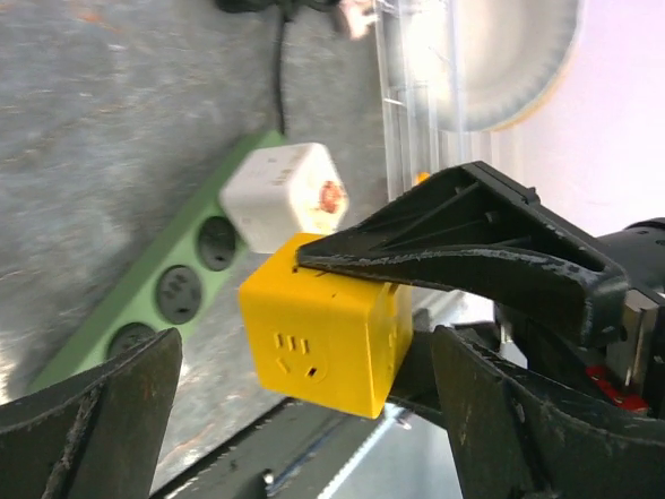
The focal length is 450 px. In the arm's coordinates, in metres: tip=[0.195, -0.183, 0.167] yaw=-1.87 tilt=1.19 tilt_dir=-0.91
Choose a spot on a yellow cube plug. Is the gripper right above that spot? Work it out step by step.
Yellow cube plug: at (326, 340)
Going straight down, the gripper lands at: (67, 306)
Offset right in the image ~ 0.027 m
Offset up in the image ~ -0.009 m
Image right, in the arm's axes = (cos(yaw), sin(yaw)) = (cos(-1.87), sin(-1.87)) = (-0.295, -0.956)
Image up, in the arm's axes = (-sin(yaw), cos(yaw)) = (0.956, -0.295)
Move = offset right * image right + offset up * image up = 0.027 * (-0.295, -0.956) + (-0.009) * (0.956, -0.295) = (-0.017, -0.023) m
Target = tip + move = (0.195, -0.183) + (-0.017, -0.023) = (0.178, -0.206) m
Distance to move = sqrt((-0.017)**2 + (-0.023)**2) = 0.029 m
Lined up (within 0.02 m)? 0.029 >= 0.02, so no
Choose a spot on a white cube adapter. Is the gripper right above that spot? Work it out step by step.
White cube adapter: at (283, 195)
Going straight down, the gripper lands at: (67, 306)
Offset right in the image ~ 0.085 m
Offset up in the image ~ 0.063 m
Image right, in the arm's axes = (cos(yaw), sin(yaw)) = (cos(-1.87), sin(-1.87)) = (-0.295, -0.956)
Image up, in the arm's axes = (-sin(yaw), cos(yaw)) = (0.956, -0.295)
Move = offset right * image right + offset up * image up = 0.085 * (-0.295, -0.956) + 0.063 * (0.956, -0.295) = (0.035, -0.100) m
Target = tip + move = (0.195, -0.183) + (0.035, -0.100) = (0.230, -0.283) m
Distance to move = sqrt(0.035**2 + (-0.100)**2) = 0.106 m
Lined up (within 0.02 m)? 0.106 >= 0.02, so no
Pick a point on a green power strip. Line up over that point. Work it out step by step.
Green power strip: at (166, 297)
Going straight down, the gripper lands at: (67, 306)
Offset right in the image ~ 0.044 m
Offset up in the image ~ 0.003 m
Image right, in the arm's axes = (cos(yaw), sin(yaw)) = (cos(-1.87), sin(-1.87)) = (-0.295, -0.956)
Image up, in the arm's axes = (-sin(yaw), cos(yaw)) = (0.956, -0.295)
Move = offset right * image right + offset up * image up = 0.044 * (-0.295, -0.956) + 0.003 * (0.956, -0.295) = (-0.010, -0.043) m
Target = tip + move = (0.195, -0.183) + (-0.010, -0.043) = (0.185, -0.226) m
Distance to move = sqrt((-0.010)**2 + (-0.043)**2) = 0.044 m
Lined up before moving (within 0.02 m)? 0.044 >= 0.02, so no
